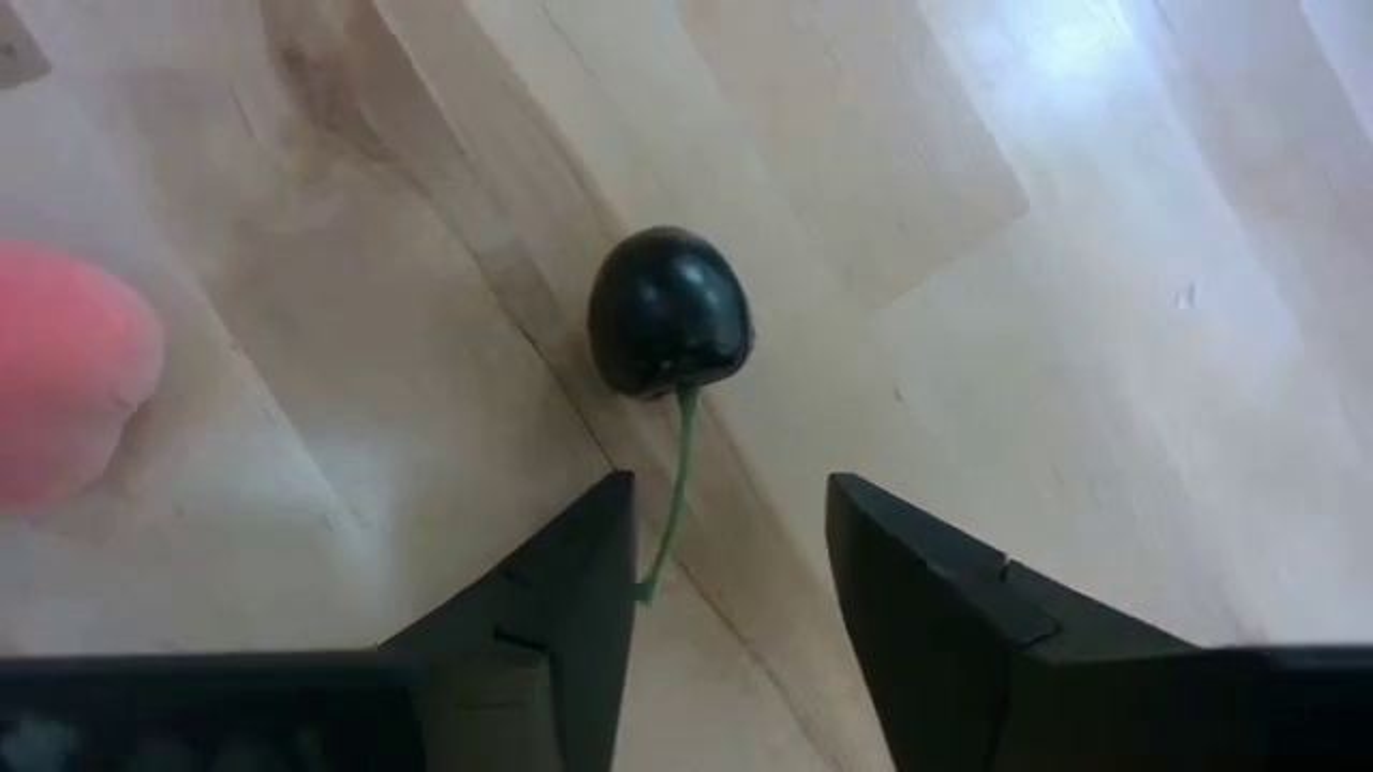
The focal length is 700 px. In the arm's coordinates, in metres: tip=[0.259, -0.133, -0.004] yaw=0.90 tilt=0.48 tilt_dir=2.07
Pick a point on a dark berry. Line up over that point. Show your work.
Dark berry: at (670, 312)
Where the gripper would land: (731, 497)
Offset right in the picture ≈ -0.015 m
Offset up in the picture ≈ 0.028 m
Picture right, in the arm's axes = (cos(yaw), sin(yaw)) = (cos(0.90), sin(0.90)) = (0.622, 0.783)
Picture up, in the arm's axes = (-sin(yaw), cos(yaw)) = (-0.783, 0.622)
Move = offset right × picture right + offset up × picture up = -0.015 × (0.622, 0.783) + 0.028 × (-0.783, 0.622) = (-0.031, 0.006) m
Goal = tip + move = (0.259, -0.133) + (-0.031, 0.006) = (0.228, -0.127) m
Distance to move = √((-0.031)² + 0.006²) = 0.032 m
Lined up before the move (within 0.02 m)? 0.032 ≥ 0.02, so no
